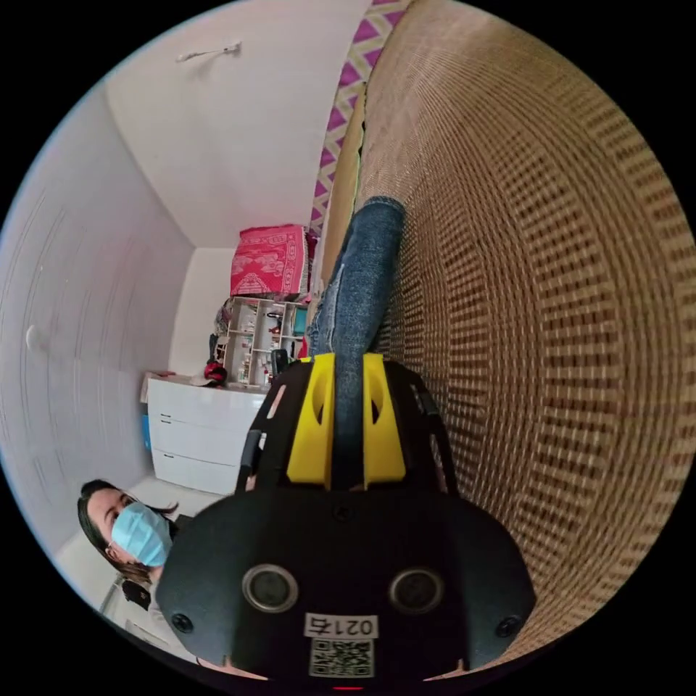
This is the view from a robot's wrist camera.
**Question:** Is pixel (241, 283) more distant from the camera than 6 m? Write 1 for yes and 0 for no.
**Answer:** 0

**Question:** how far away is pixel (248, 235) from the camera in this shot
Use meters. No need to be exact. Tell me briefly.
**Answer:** The estimated depth of pixel (248, 235) from the camera is 3.1 m.

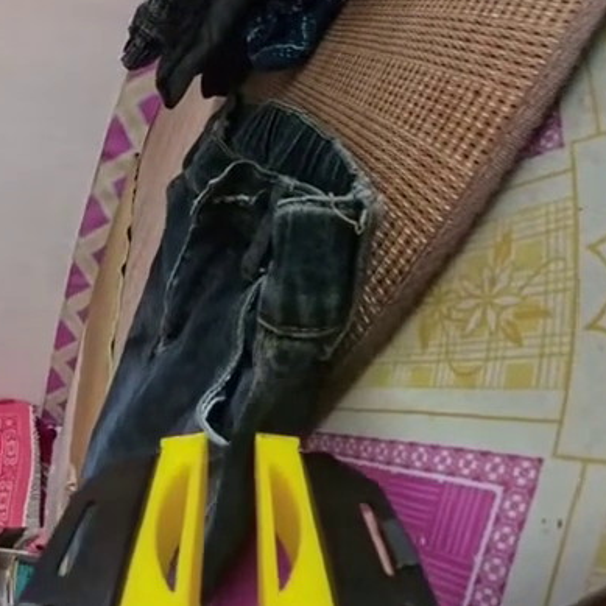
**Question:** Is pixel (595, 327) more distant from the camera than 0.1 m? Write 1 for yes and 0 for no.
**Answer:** 1

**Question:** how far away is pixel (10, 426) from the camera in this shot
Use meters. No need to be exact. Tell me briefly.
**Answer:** The estimated depth of pixel (10, 426) from the camera is 3.3 m.

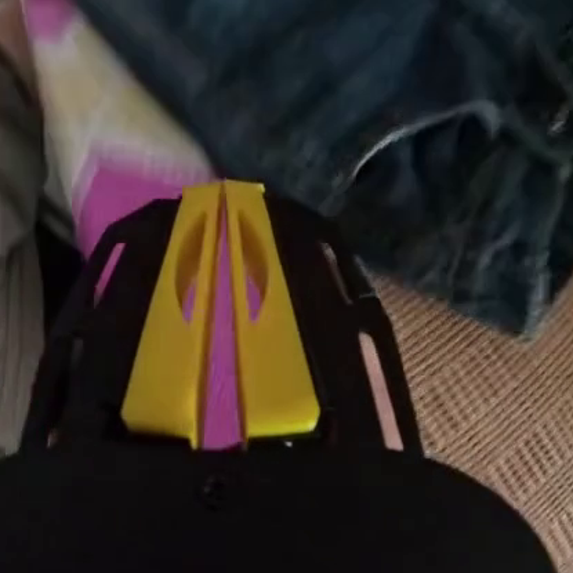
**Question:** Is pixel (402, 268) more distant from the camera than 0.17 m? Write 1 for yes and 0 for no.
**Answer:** 1

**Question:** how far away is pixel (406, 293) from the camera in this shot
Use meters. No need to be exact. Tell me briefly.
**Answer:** The estimated depth of pixel (406, 293) from the camera is 0.3 m.

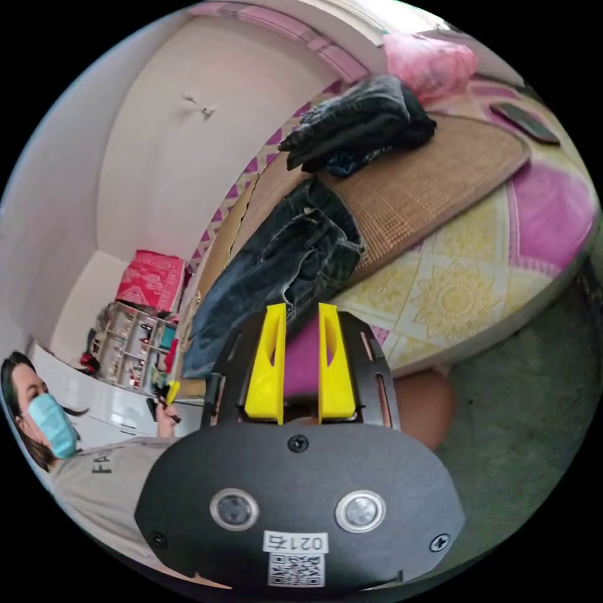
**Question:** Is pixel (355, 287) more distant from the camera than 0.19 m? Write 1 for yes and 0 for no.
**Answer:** 1

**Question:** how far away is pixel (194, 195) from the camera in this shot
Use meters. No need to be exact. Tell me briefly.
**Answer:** The estimated depth of pixel (194, 195) from the camera is 2.3 m.

